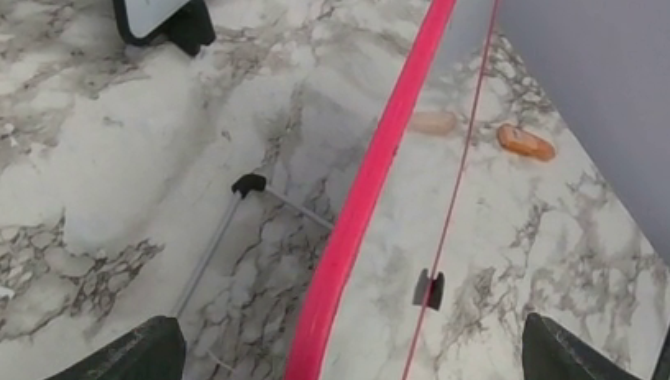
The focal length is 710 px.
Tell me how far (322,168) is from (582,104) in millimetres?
451

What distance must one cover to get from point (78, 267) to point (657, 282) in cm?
66.2

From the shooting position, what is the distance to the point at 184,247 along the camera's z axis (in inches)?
16.92

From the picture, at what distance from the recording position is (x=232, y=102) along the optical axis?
1.677 feet

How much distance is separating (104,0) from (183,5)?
1.96 inches

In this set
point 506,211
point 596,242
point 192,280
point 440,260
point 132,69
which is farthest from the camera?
point 596,242

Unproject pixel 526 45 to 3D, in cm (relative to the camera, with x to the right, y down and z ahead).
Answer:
(23.3, -17.5, 86.3)

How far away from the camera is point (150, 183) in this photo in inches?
17.20

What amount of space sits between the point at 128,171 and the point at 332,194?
0.155 meters

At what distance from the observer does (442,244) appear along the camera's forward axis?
0.576 meters

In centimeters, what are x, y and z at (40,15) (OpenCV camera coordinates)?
(-17.6, -10.3, 44.6)

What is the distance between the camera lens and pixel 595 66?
0.826 metres

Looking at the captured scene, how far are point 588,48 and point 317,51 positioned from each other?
0.386m

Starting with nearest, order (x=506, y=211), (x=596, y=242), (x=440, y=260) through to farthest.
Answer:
(x=440, y=260)
(x=506, y=211)
(x=596, y=242)

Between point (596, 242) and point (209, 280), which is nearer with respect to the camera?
point (209, 280)

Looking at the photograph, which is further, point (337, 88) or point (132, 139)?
point (337, 88)

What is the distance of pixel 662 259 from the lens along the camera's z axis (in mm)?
869

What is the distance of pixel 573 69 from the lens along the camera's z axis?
0.843 m

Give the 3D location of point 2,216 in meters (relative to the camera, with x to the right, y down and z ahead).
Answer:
(-0.168, 0.014, 0.373)

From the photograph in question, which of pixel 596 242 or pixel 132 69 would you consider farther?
pixel 596 242

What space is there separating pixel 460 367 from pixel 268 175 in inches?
7.99

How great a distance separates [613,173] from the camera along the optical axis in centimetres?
86.3

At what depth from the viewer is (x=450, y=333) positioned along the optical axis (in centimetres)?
53.7
